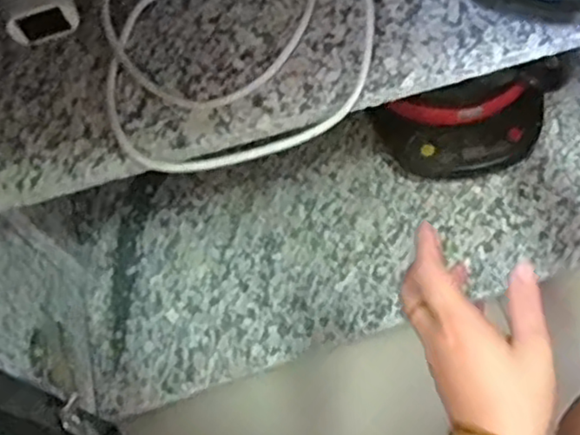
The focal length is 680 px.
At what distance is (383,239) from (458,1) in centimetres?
29.7

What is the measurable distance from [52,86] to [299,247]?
311mm

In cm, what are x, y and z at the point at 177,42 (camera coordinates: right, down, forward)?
(-8.8, -14.1, 55.9)

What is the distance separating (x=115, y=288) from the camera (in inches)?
30.78

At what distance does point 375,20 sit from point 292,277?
0.314m

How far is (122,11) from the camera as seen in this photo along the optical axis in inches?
22.98

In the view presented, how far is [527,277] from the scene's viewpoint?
373mm

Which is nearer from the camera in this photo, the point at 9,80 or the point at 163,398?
the point at 9,80

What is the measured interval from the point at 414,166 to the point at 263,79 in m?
0.282

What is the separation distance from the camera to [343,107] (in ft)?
1.661

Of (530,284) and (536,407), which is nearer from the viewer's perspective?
(536,407)

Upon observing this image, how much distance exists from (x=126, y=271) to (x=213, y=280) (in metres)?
0.100

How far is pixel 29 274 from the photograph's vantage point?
26.28 inches

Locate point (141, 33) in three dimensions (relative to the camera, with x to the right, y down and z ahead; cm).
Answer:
(-11.8, -15.1, 57.3)

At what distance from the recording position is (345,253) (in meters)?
0.749

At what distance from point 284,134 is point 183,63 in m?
0.106

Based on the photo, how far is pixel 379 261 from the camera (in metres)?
0.737

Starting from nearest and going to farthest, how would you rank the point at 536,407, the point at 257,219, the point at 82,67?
the point at 536,407
the point at 82,67
the point at 257,219

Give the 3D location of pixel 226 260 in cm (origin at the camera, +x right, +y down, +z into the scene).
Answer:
(-6.7, 4.6, 77.1)

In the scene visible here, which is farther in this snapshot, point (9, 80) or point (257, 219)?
point (257, 219)

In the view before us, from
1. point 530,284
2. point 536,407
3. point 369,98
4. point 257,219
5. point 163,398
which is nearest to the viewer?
point 536,407

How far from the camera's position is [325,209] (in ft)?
2.552

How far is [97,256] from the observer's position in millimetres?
801
